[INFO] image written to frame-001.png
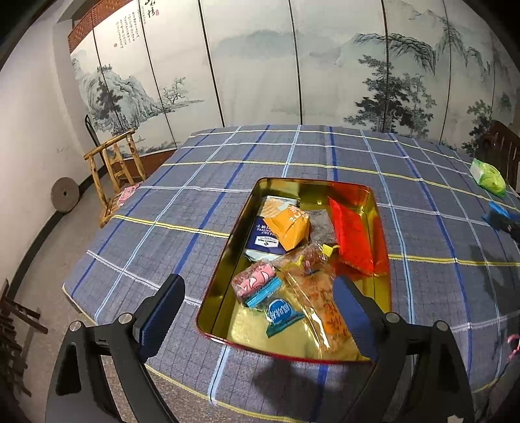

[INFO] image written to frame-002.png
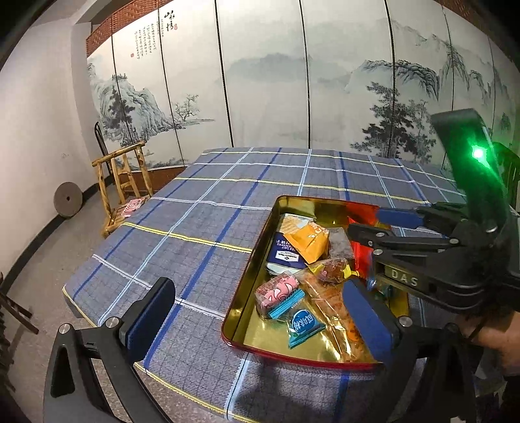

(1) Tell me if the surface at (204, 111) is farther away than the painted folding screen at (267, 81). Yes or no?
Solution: yes
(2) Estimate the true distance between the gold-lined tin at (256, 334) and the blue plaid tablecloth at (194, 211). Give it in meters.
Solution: Best guess: 0.277m.
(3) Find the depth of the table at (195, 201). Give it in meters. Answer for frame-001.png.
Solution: It's roughly 0.364m from the lens.
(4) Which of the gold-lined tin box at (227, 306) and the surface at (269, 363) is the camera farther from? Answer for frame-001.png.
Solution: My answer is the gold-lined tin box at (227, 306).
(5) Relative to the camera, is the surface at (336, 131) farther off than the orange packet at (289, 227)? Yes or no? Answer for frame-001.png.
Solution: yes
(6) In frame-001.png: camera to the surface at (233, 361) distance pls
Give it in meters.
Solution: Looks like 0.168m.
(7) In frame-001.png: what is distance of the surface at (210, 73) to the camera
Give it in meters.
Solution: Looks like 0.935m.
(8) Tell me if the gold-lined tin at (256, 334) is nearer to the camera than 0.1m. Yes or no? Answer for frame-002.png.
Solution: no
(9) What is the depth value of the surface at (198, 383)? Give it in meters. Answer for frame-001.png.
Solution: It's 0.150m away.
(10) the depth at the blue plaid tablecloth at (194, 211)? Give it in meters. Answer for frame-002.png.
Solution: It's about 0.392m away.
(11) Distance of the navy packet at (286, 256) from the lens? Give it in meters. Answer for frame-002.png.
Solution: Estimated at 0.255m.
